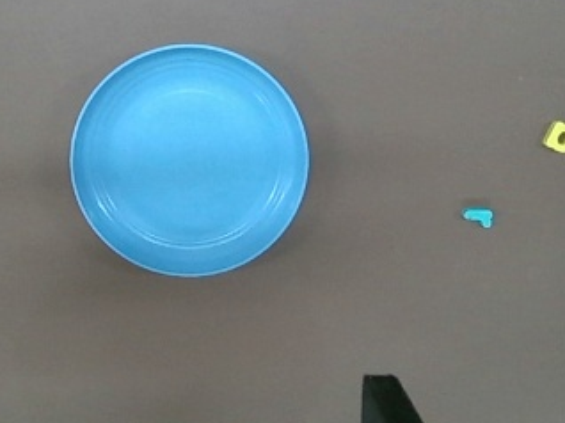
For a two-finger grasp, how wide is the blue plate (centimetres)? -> Roughly 19.7 centimeters
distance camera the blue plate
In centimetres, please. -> Roughly 59.0 centimeters
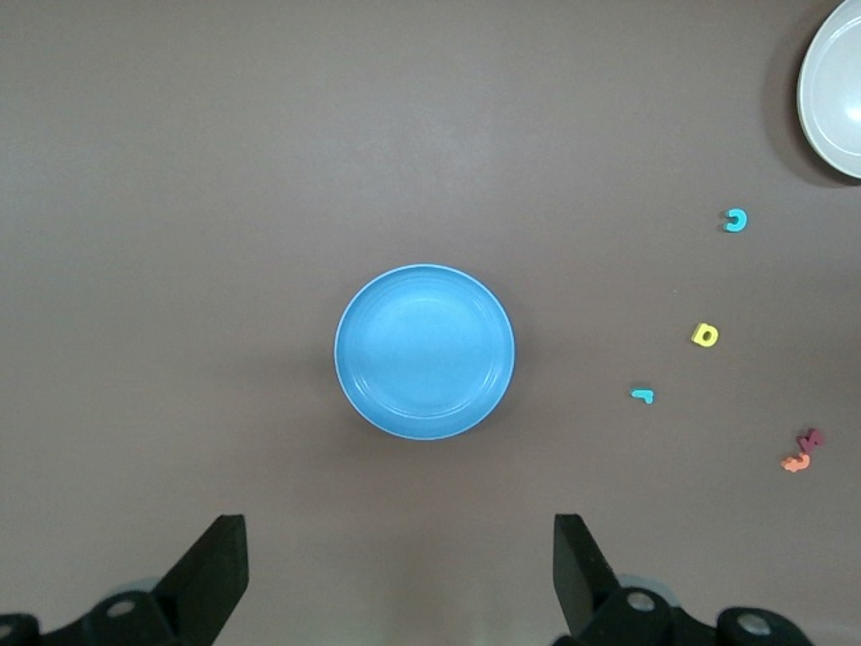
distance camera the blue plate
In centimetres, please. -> Roughly 58.9 centimeters
